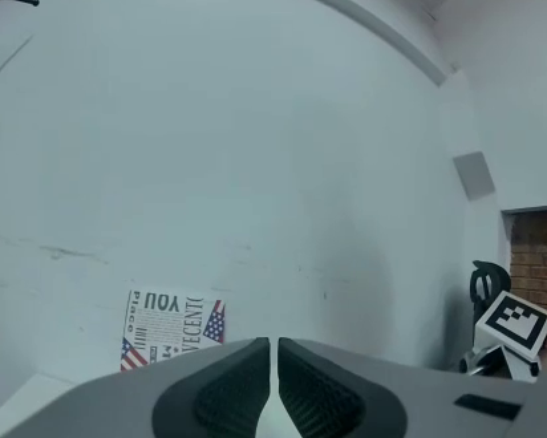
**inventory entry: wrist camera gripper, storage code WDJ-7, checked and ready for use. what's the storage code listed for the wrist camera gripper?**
the storage code listed is WDJ-7.

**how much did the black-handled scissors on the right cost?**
i can't tell the price of the scissors from this photo.

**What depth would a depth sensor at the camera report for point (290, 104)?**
47.9 centimeters

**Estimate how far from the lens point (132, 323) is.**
26.7 centimeters

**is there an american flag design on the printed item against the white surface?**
yes, it has stars and stripes printed on it.

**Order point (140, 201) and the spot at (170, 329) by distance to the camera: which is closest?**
the spot at (170, 329)

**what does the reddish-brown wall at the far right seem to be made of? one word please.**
brick

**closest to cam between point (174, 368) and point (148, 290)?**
point (174, 368)

